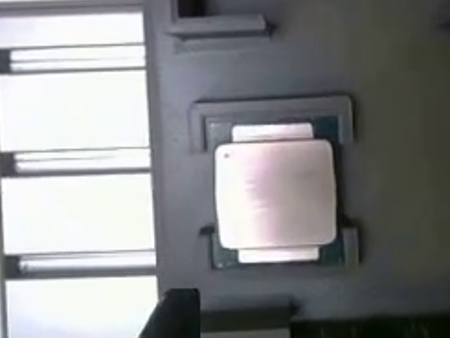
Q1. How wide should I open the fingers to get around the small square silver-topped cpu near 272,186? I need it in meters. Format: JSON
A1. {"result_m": 0.041}

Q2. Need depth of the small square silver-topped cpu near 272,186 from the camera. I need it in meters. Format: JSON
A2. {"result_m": 0.251}

